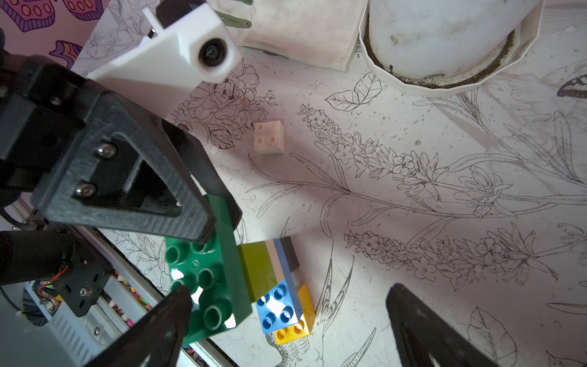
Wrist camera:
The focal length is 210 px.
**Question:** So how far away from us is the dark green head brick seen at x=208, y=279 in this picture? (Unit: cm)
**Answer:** approximately 10.2 cm

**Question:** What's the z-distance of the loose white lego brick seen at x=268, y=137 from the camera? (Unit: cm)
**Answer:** approximately 24.4 cm

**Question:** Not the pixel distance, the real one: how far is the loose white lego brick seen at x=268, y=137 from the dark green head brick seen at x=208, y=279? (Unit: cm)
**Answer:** approximately 17.1 cm

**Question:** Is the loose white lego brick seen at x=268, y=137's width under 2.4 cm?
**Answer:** no

